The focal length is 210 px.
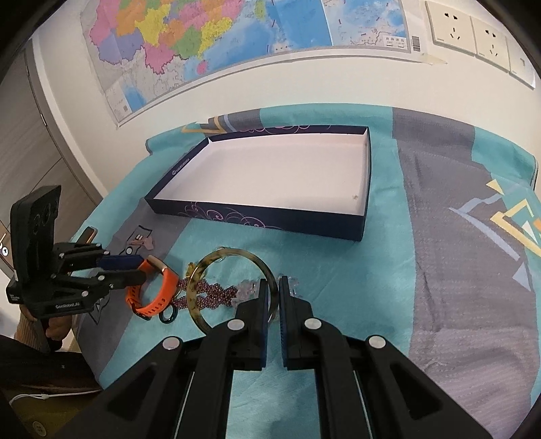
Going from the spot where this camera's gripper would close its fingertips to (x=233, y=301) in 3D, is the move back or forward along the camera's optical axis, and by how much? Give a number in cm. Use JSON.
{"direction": "forward", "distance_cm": 3.6}

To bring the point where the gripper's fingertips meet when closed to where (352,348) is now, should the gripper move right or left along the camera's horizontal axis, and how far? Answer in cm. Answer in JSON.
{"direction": "right", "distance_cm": 3.0}

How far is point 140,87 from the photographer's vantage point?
402 millimetres

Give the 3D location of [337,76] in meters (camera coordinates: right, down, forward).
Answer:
(0.114, -0.273, 0.270)

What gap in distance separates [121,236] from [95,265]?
127 mm

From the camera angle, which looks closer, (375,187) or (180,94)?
(375,187)

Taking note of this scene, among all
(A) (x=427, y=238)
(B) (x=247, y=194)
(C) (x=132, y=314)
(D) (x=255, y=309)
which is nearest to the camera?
(D) (x=255, y=309)

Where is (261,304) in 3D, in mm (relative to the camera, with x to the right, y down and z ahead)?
(-5, 33, 94)

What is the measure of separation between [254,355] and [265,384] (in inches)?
3.12

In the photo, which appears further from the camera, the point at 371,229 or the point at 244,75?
the point at 244,75

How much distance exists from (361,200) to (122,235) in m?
0.353

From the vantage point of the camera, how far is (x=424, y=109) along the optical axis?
9.33 inches

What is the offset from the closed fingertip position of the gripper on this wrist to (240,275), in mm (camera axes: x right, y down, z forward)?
(-29, 1, 52)

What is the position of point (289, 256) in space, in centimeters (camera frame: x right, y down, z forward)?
(1.6, 2.0, 18.1)

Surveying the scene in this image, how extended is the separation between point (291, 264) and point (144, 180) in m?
0.415

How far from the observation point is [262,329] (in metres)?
0.076

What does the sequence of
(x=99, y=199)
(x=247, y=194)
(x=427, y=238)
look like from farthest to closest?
(x=99, y=199), (x=247, y=194), (x=427, y=238)

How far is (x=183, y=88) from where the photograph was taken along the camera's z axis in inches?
15.11

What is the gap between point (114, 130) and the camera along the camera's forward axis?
1.947 ft

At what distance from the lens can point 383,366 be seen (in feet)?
0.162

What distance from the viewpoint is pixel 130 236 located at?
0.271 m

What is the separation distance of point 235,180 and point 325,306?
0.208 meters

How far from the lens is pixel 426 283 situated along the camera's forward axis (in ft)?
0.417

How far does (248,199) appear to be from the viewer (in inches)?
9.72

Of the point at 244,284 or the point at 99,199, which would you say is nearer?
the point at 244,284

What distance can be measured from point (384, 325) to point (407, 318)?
0.019 meters

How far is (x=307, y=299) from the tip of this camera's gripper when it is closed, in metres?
0.037
